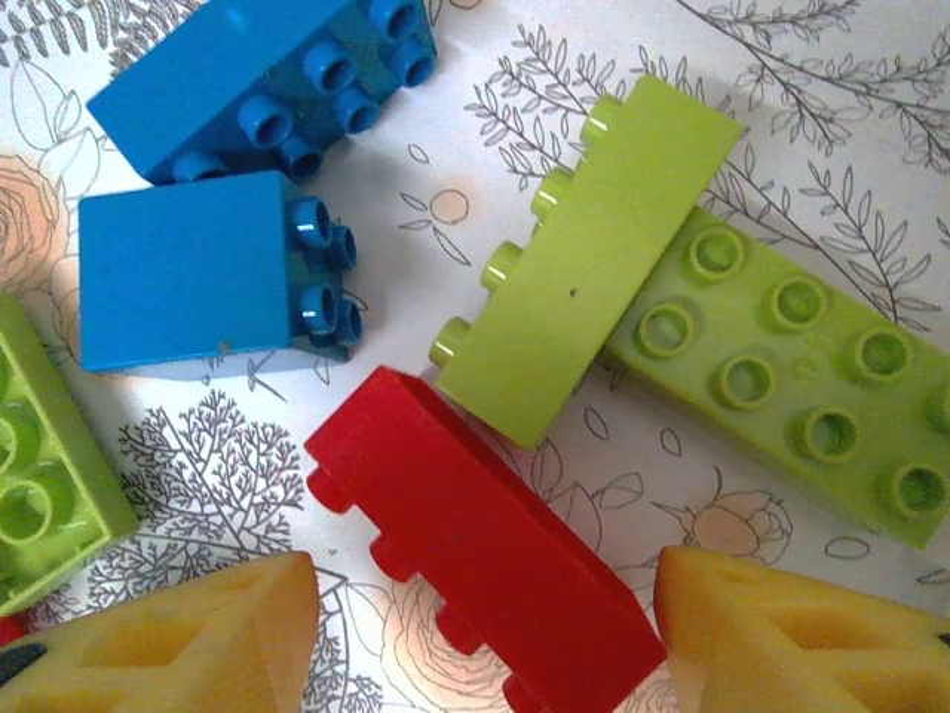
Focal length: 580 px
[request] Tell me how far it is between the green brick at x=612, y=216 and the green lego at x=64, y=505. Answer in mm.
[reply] 124
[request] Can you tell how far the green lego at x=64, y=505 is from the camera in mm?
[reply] 120
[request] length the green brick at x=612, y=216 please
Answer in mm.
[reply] 63
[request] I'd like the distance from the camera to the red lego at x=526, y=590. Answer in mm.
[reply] 90
